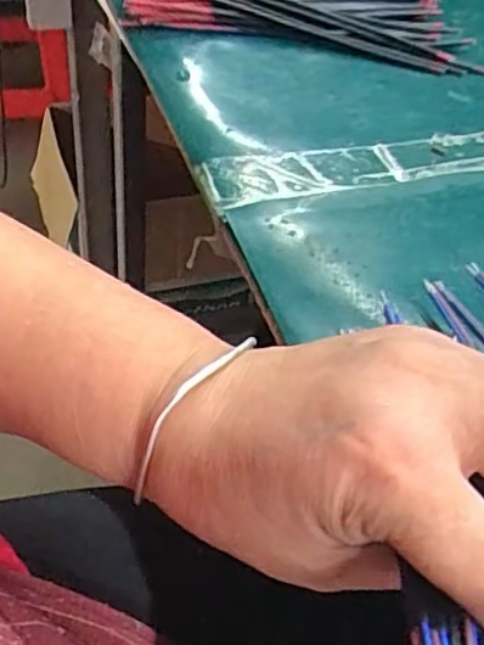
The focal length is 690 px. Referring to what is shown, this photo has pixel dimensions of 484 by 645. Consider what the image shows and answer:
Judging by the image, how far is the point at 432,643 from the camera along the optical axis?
16.8 cm

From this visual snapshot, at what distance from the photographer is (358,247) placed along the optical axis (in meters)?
0.31

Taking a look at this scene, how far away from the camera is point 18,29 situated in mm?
1340

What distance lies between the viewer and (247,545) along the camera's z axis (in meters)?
0.20

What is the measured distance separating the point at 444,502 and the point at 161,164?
2.374ft

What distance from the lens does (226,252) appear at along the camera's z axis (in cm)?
35.3

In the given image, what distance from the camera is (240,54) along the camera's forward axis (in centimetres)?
42.4

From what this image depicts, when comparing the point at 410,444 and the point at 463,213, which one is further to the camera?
the point at 463,213

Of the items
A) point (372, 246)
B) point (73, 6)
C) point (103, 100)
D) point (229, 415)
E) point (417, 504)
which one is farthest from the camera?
point (103, 100)

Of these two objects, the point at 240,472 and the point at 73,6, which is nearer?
the point at 240,472

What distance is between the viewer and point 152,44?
1.392 ft

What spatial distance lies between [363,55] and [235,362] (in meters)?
0.28

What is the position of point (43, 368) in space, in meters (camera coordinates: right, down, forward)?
(-0.065, 0.015, 0.221)

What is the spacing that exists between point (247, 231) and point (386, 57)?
0.19 metres

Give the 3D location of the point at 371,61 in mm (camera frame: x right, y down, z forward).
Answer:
(75, -154, 437)

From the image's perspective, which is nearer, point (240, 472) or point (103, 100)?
point (240, 472)

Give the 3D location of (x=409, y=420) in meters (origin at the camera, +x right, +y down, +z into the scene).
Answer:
(0.041, 0.025, 0.176)

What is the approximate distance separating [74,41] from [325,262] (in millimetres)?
506

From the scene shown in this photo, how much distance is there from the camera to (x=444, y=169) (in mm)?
369

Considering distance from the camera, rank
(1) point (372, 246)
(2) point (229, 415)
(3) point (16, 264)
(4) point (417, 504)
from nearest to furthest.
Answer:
(4) point (417, 504), (2) point (229, 415), (3) point (16, 264), (1) point (372, 246)

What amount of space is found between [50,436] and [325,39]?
321 mm

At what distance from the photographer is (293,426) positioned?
18.5cm

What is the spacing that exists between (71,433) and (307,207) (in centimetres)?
16.5
